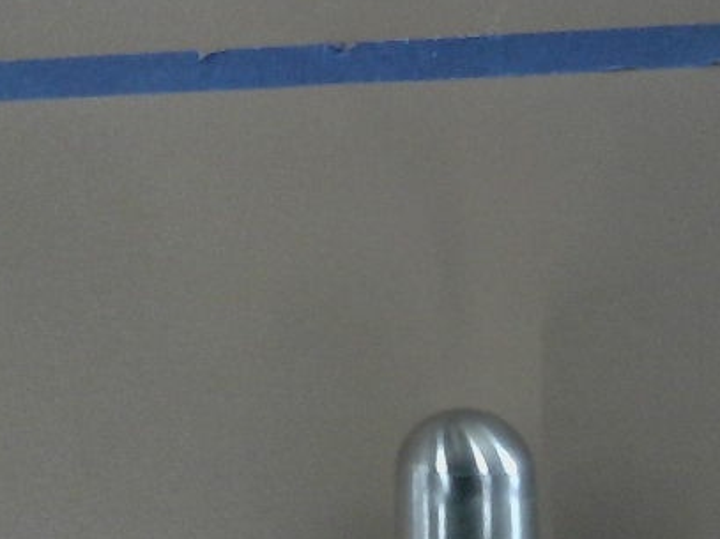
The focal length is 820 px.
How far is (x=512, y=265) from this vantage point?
0.19 metres

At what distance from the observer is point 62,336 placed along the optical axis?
7.86 inches

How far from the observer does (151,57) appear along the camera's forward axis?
7.80 inches

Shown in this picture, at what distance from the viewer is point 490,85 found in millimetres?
188

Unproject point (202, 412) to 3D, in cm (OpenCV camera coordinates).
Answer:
(-3.6, 3.3, 19.5)

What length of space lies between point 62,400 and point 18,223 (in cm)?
4.3

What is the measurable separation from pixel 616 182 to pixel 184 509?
0.410 feet

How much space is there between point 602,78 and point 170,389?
12.4 cm

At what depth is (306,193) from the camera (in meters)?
0.19

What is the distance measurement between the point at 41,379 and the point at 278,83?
0.09 m

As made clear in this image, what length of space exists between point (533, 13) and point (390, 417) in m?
0.10

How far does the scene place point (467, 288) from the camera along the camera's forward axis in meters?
0.19

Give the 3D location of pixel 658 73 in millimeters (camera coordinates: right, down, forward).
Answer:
(69, -45, 184)

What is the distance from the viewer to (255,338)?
0.19 metres

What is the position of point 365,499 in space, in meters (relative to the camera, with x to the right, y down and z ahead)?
(0.001, 0.053, 0.191)

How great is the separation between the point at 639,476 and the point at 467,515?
0.142 ft

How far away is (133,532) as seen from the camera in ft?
0.65

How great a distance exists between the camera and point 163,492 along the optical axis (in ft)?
0.64
